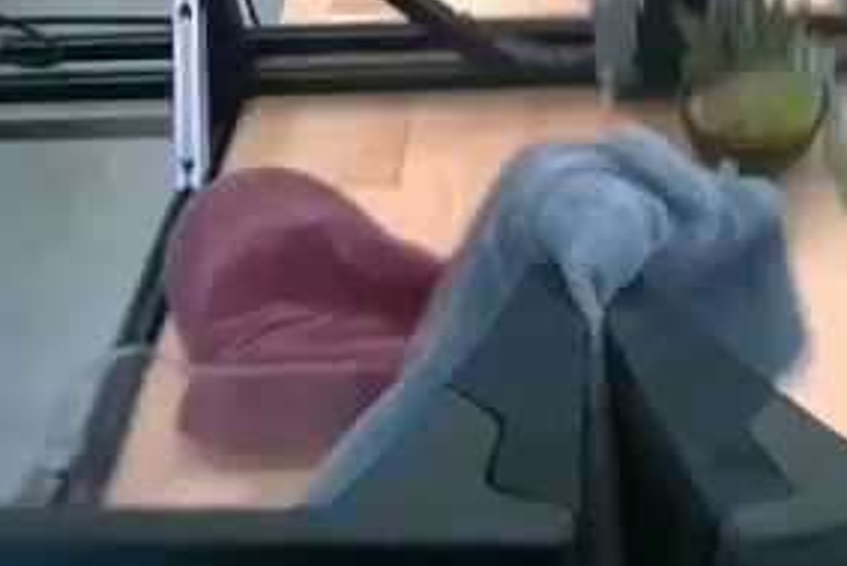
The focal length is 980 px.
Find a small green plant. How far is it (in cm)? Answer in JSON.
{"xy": [761, 67], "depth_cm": 66.9}
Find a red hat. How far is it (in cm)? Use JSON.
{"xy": [297, 285], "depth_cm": 59.7}
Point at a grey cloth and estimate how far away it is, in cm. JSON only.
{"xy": [609, 211], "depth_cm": 10.9}
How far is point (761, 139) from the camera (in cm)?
65.5
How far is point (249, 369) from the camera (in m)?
0.520
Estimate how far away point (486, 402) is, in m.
0.073
